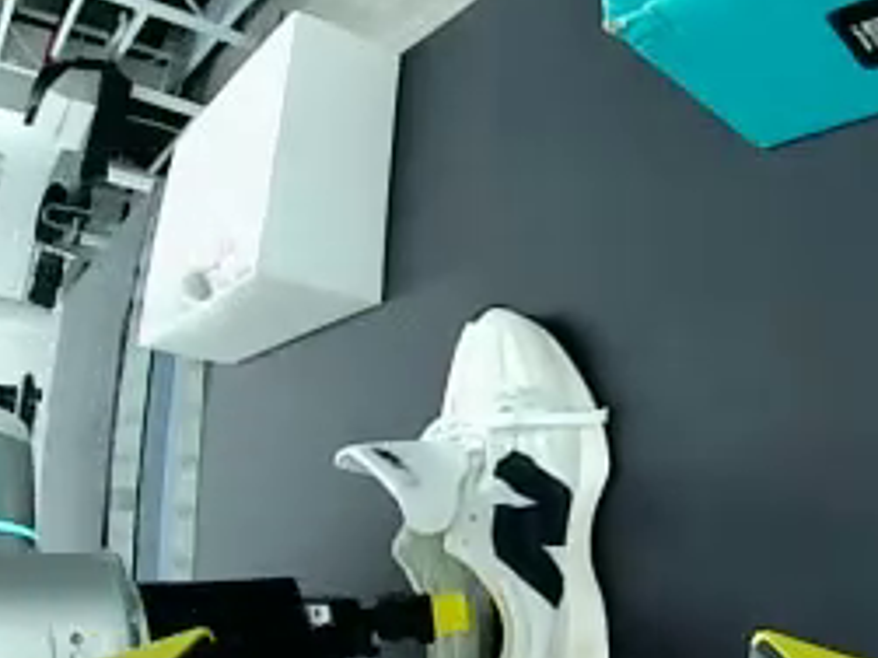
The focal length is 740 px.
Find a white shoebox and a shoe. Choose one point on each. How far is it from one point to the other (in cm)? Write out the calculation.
White shoebox: at (274, 201), depth ≈ 64.3 cm
Shoe: at (498, 481), depth ≈ 44.9 cm
Gap across the image ≈ 30.3 cm
Depth gap = 64.3 - 44.9 = 19.4 cm
Straight-line distance = √(gap across the image² + depth gap²) = √(30.3² + 19.4²) = 36.0 cm
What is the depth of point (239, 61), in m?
3.770
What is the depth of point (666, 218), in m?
0.480
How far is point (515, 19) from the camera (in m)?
0.639
